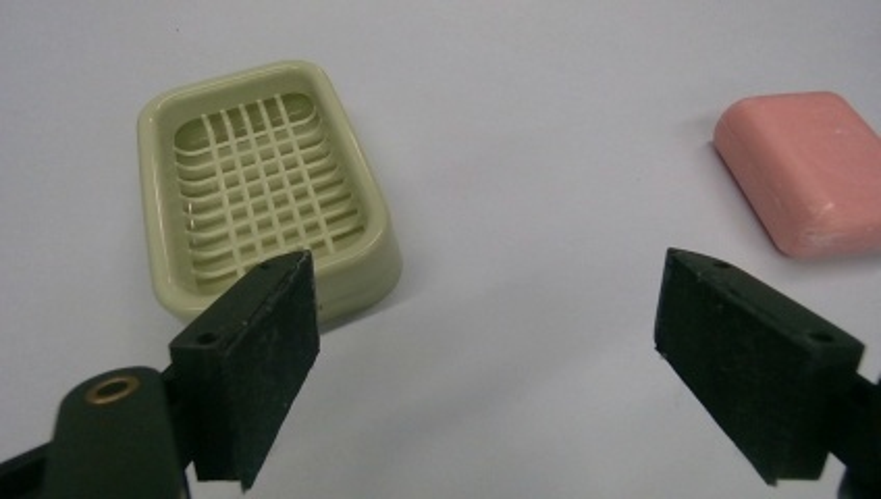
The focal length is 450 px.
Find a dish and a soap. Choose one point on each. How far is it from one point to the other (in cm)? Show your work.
Dish: pixel (258, 181), depth ≈ 19.5 cm
Soap: pixel (807, 173), depth ≈ 18.2 cm
Offset across the image ≈ 22.8 cm
Depth offset = 19.5 − 18.2 = 1.3 cm
Total distance = √(offset across the image² + depth offset²) = √(22.8² + 1.3²) = 22.8 cm
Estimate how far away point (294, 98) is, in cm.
22.2
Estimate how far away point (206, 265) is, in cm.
17.3
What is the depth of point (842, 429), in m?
0.06
